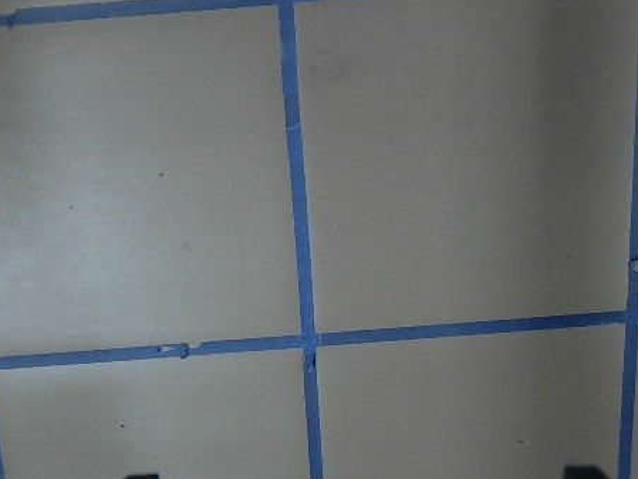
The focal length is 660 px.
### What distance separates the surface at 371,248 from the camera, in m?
Approximately 0.467 m.

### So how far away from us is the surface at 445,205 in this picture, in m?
Approximately 0.461 m.

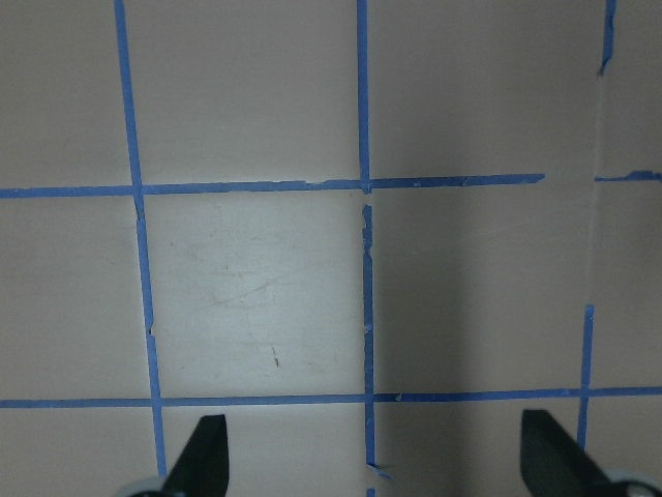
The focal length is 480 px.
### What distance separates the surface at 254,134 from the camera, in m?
Approximately 0.492 m.

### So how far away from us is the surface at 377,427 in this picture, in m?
Approximately 0.546 m.

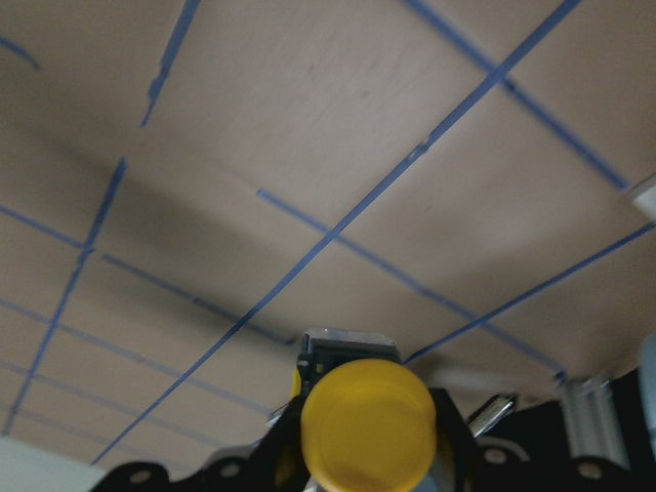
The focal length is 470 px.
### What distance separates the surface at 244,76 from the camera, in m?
Approximately 0.421 m.

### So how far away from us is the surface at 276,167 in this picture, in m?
Approximately 0.488 m.

